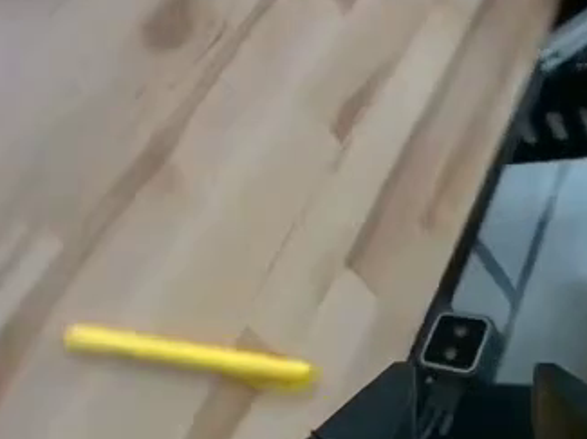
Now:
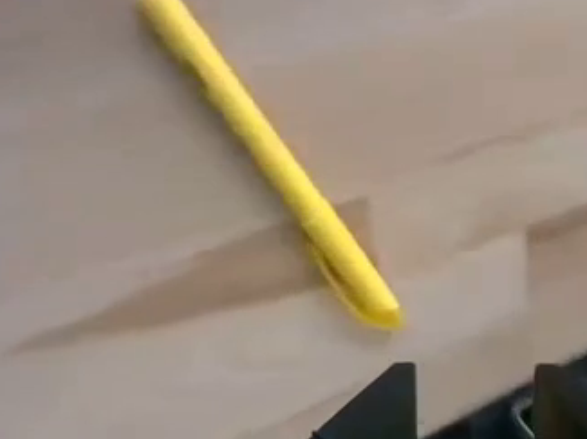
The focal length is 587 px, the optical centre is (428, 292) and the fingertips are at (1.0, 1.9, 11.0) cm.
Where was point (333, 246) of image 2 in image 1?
[249, 367]
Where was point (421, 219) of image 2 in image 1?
[283, 310]
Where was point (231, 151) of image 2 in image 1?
[163, 370]
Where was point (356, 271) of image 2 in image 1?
[272, 368]
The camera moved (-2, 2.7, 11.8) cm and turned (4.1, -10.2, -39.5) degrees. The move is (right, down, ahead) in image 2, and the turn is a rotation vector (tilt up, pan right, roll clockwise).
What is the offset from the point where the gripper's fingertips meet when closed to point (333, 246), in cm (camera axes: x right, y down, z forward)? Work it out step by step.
Match in image 1: (249, 367)
Lens distortion: small
Without the rotation = (249, 367) rotated by (-4.1, 10.2, 39.5) degrees = (330, 310)
Disparity in y = 310 - 246 = 64 px
Pixels from centre = 310 - 292 = 18 px
Depth = (focal length * move down - pixels from centre * move ahead) / disparity = (587 * 2.7 - 18 * 11.8) / 64 = (1584.9 - 212.4) / 64 = 1372.5 / 64 = 21.4 cm
Right of the camera = (x - centre x) * depth / focal length = (333 - 428) * 21.4 / 587 = -3.5 cm
Down from the camera = (y - centre y) * depth / focal length = (246 - 292) * 21.4 / 587 = -1.7 cm
From the fingertips = (right, down, depth) - fingertips = (-3.5, -1.7, 21.4) - (1.0, 1.9, 11.0) = (-4.5, -3.6, 10.4) cm
Between the fingers? no
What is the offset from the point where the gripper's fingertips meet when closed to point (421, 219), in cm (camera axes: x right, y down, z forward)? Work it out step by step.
Match in image 1: (283, 310)
Lens distortion: small
Without the rotation = (283, 310) rotated by (-4.1, 10.2, 39.5) degrees = (390, 288)
Disparity in y = 288 - 219 = 69 px
Pixels from centre = 288 - 292 = -4 px
Depth = (focal length * move down - pixels from centre * move ahead) / disparity = (587 * 2.7 - (-4) * 11.8) / 69 = (1584.9 - (-47.2)) / 69 = 1632.1 / 69 = 23.7 cm
Right of the camera = (x - centre x) * depth / focal length = (421 - 428) * 23.7 / 587 = -0.3 cm
Down from the camera = (y - centre y) * depth / focal length = (219 - 292) * 23.7 / 587 = -2.9 cm
From the fingertips = (right, down, depth) - fingertips = (-0.3, -2.9, 23.7) - (1.0, 1.9, 11.0) = (-1.3, -4.8, 12.7) cm
Between the fingers? no
